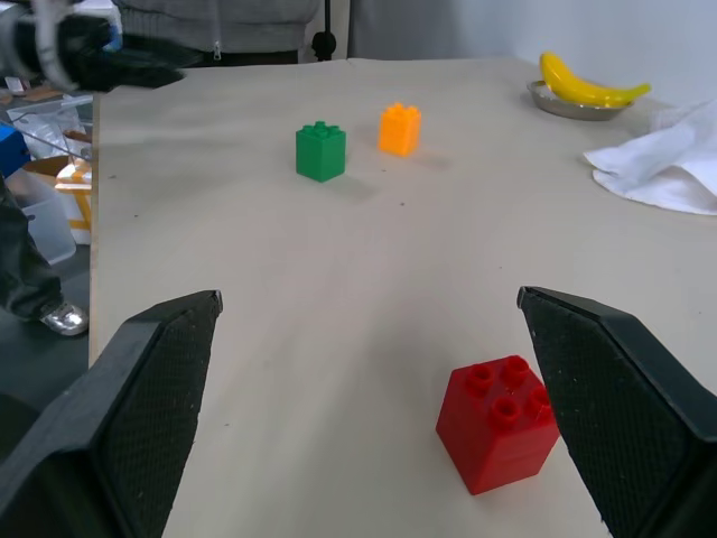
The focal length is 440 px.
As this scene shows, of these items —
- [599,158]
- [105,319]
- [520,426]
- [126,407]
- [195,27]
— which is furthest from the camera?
[195,27]

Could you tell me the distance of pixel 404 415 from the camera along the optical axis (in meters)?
0.190

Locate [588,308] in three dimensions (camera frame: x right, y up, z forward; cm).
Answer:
(4.3, -0.8, 8.0)

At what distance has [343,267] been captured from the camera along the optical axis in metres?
0.277

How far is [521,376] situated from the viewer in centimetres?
16.0

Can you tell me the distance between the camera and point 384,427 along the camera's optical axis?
18.5cm

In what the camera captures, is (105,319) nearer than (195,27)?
Yes

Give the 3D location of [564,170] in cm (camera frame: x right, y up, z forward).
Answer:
(20.7, 9.2, 43.2)

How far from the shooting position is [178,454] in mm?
77

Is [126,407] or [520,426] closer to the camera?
[126,407]

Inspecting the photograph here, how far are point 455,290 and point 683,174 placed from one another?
26.5cm

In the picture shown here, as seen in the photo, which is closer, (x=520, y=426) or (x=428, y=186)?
(x=520, y=426)

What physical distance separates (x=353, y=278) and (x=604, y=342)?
7.84 inches

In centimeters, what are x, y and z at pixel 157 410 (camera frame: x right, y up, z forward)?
(-3.1, -2.3, 6.9)

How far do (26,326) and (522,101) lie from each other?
1.349 metres

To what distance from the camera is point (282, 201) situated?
1.141 ft

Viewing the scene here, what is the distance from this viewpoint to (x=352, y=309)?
24.5 centimetres

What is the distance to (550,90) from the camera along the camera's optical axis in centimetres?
64.2

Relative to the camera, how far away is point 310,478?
16.6cm

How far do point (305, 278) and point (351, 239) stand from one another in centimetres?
5.5

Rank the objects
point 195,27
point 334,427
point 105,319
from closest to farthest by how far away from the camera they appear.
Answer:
point 334,427
point 105,319
point 195,27

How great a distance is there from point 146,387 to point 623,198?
428 millimetres

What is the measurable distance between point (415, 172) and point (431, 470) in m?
0.289
